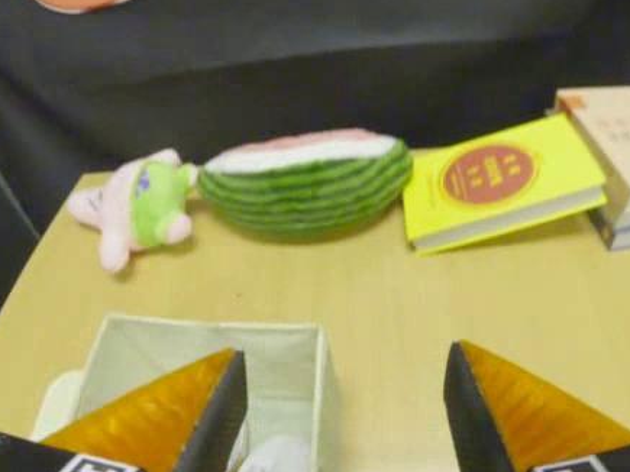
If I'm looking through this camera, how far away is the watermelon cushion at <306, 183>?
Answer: Around 56.9 centimeters
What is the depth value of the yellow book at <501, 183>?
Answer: Around 56.6 centimeters
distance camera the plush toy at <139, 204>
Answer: Around 55.9 centimeters
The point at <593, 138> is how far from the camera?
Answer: Around 53.3 centimeters
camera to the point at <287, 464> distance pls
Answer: Around 32.7 centimeters
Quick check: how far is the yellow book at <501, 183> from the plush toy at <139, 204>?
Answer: Around 46.3 centimeters
